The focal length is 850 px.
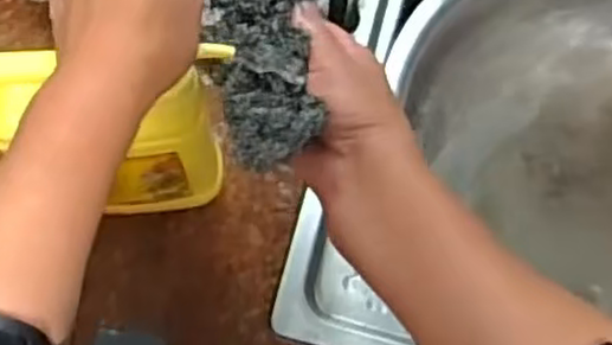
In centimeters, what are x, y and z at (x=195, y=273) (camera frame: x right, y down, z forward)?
(-8.0, 7.2, 61.5)

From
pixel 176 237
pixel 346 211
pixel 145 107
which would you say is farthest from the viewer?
pixel 176 237

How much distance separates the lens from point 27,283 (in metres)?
0.333

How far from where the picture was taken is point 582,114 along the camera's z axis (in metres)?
0.756

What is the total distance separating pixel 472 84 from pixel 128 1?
1.391 feet

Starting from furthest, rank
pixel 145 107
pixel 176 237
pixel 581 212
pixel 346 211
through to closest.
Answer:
pixel 581 212
pixel 176 237
pixel 346 211
pixel 145 107

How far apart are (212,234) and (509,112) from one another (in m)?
0.281

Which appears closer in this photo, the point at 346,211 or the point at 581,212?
the point at 346,211

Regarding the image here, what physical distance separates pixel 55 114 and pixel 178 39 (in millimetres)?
71

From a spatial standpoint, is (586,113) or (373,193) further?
(586,113)

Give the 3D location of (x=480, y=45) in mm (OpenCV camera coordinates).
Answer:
(154, -113, 750)

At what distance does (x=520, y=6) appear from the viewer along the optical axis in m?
0.746

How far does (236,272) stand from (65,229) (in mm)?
269

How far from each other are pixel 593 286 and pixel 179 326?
338 mm

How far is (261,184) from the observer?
64.0cm

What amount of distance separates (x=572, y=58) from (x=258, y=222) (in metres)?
0.341

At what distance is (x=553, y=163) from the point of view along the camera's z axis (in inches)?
29.24

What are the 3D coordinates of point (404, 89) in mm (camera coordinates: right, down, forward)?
(78, -66, 672)

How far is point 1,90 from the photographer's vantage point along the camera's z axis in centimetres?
46.1

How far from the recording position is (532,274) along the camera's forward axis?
1.264 feet

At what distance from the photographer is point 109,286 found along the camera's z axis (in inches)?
24.16

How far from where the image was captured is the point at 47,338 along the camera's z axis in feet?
1.102

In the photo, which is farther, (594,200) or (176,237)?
(594,200)
